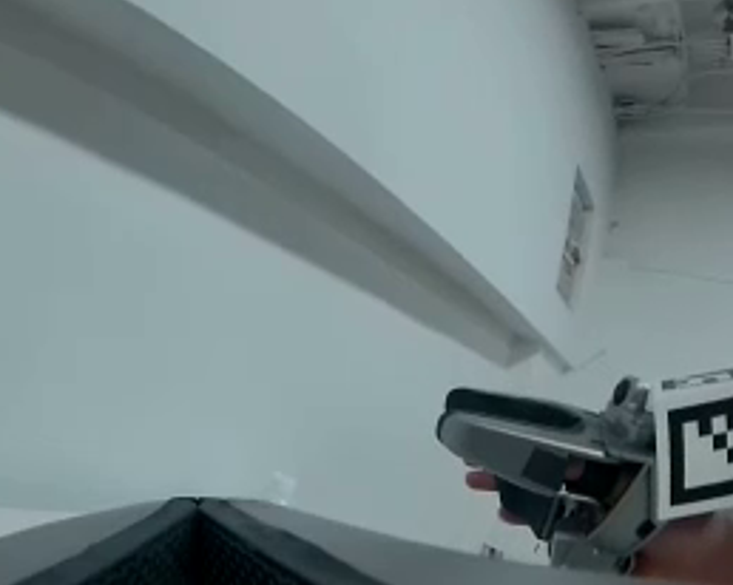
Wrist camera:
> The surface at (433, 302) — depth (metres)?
Approx. 1.343 metres.
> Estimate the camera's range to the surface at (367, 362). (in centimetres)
Approx. 112.7 centimetres.
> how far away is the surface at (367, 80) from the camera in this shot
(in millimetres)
Approx. 771 millimetres.
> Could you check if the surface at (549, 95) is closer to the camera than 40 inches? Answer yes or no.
No.
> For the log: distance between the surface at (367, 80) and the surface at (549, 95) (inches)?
Approx. 45.2 inches.
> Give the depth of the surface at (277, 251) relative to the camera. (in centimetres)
Approx. 83.1 centimetres.
